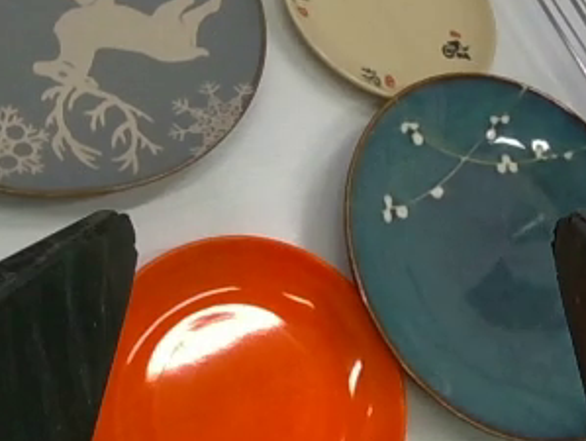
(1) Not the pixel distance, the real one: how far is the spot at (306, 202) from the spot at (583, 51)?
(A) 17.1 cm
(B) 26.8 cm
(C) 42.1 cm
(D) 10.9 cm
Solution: B
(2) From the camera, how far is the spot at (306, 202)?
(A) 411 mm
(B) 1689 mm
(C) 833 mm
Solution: A
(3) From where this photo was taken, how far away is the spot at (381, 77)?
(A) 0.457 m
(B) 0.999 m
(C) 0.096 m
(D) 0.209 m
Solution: A
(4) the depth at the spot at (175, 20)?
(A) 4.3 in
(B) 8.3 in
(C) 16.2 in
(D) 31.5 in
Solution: C
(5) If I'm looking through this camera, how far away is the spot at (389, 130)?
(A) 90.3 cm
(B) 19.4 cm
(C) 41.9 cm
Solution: C
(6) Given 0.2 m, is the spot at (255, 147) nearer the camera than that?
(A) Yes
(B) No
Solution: B
